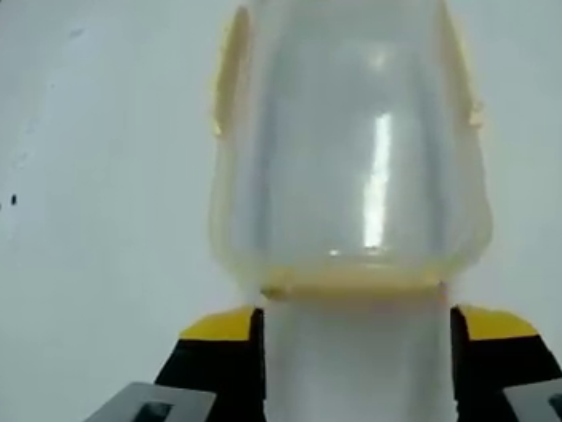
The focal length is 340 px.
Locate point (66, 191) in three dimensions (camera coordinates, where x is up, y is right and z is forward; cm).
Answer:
(0.7, -19.3, 25.8)

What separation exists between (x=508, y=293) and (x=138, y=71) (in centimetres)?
33.3

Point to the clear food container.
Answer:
(350,130)

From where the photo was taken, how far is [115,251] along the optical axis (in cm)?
22.9

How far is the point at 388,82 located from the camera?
21.0 centimetres

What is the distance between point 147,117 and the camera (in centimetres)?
25.3

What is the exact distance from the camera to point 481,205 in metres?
0.17

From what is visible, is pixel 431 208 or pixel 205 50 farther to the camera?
pixel 205 50

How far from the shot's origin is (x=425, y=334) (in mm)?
167

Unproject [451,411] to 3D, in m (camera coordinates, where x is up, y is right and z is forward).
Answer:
(-0.120, 0.086, 0.151)

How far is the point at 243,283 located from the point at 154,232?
0.242ft

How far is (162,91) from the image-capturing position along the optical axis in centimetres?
25.7

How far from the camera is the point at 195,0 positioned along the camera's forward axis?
0.28 meters

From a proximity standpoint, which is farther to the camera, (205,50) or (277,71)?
(205,50)

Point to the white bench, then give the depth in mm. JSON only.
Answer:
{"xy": [74, 167], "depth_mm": 262}

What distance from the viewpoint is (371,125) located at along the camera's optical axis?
0.20 metres

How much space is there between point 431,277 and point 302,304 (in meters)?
0.07

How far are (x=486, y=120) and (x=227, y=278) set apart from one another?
19.4 cm

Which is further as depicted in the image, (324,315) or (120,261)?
(120,261)
